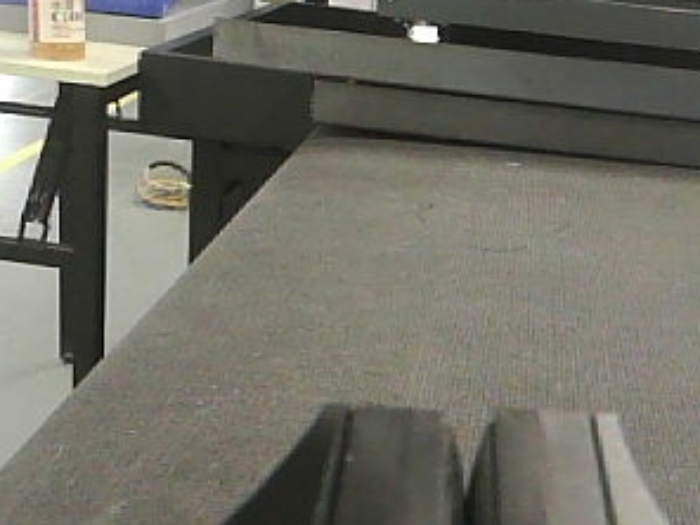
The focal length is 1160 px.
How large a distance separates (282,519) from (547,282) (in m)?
0.590

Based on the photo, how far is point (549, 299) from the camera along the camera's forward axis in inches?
25.39

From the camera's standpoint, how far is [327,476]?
100 millimetres

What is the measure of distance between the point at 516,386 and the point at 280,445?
4.87 inches

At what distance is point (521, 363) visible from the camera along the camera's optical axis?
0.557m

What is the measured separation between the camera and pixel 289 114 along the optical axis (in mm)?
1035

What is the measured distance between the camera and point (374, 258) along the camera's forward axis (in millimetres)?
688

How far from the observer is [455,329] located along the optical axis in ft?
1.939

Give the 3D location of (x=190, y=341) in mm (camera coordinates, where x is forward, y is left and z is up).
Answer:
(555, 74, -37)

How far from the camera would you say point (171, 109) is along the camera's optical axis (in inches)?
44.23

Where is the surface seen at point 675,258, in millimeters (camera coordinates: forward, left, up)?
(726, -206, 2)

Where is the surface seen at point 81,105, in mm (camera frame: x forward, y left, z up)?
(1308, 293, 173)

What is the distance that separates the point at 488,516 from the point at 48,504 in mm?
344

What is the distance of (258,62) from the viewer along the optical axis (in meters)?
1.039

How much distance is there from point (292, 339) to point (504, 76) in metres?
0.478

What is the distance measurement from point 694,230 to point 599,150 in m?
0.185

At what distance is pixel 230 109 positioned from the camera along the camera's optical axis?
1079 mm

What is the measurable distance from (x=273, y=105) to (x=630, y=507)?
3.152 feet
